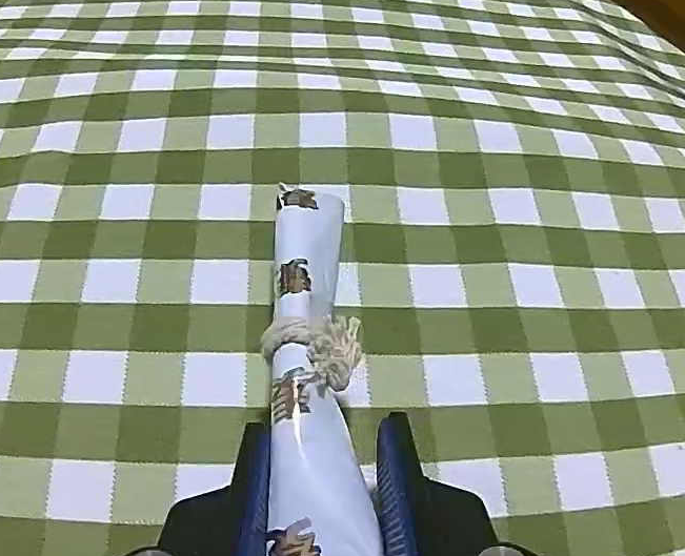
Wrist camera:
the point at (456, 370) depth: 0.155 meters
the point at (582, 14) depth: 0.326 meters
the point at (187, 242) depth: 0.169 meters
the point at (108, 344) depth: 0.148 meters
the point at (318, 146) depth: 0.198 meters
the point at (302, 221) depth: 0.159 meters
